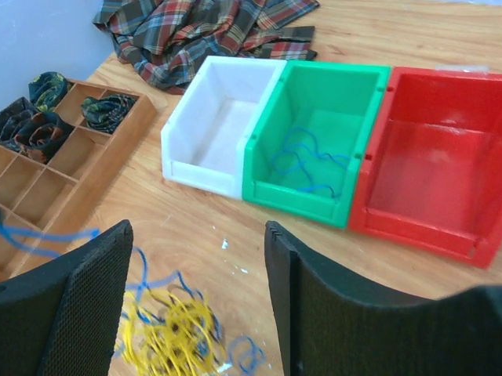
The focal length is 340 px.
Sideways, where's the green bin @ [334, 70] compared to the fingertips (inches)? Answer in JSON. Positive means right. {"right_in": 5.8}
What's the remaining forward stroke to the red bin @ [460, 74] (inches)? Answer in JSON. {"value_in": 8.7}
Measure the sideways offset of the white bin @ [244, 63] from the jaws. (Unit: inches) Answer in JSON. Count right as positive. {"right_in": 1.9}
The red bin @ [460, 74] sideways from the fingers: how far (inches)? Answer in JSON. Count right as positive. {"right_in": 10.0}
